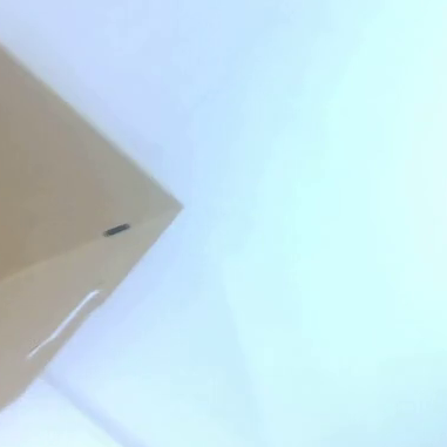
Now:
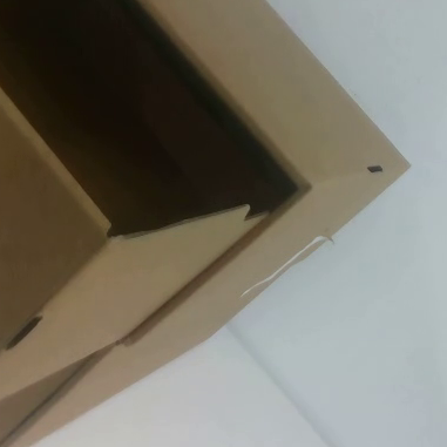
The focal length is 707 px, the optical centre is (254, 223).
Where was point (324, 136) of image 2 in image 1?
[44, 212]
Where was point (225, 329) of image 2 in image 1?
[43, 378]
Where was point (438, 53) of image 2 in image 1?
[189, 98]
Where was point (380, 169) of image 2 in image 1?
[127, 227]
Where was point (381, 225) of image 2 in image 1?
[170, 262]
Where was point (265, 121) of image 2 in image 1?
out of view
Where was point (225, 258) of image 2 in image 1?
out of view
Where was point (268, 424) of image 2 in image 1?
out of view
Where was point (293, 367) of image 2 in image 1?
[113, 406]
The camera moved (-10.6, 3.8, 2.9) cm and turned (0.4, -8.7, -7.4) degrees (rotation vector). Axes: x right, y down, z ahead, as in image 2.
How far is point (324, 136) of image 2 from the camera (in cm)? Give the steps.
Match in image 1: (44, 212)
Lens distortion: small
Without the rotation = (44, 212) rotated by (-0.4, 8.7, 7.4) degrees = (159, 198)
Parallax in x = 159 − 324 = -165 px
Pixels from centre = 159 − 254 = -95 px
Depth = (focal length × move right − pixels from centre × move ahead) / parallax = (707 × (-10.6) − (-95) × 2.9) / (-165) = (-7494.2 − (-275.5)) / (-165) = -7218.7 / (-165) = 43.7 cm
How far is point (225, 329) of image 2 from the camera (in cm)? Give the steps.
Match in image 1: (43, 378)
Lens distortion: small
Without the rotation = (43, 378) rotated by (-0.4, 8.7, 7.4) degrees = (138, 357)
Parallax in x = 138 − 225 = -87 px
Pixels from centre = 138 − 254 = -116 px
Depth = (focal length × move right − pixels from centre × move ahead) / parallax = (707 × (-10.6) − (-116) × 2.9) / (-87) = (-7494.2 − (-336.4)) / (-87) = -7157.8 / (-87) = 82.3 cm
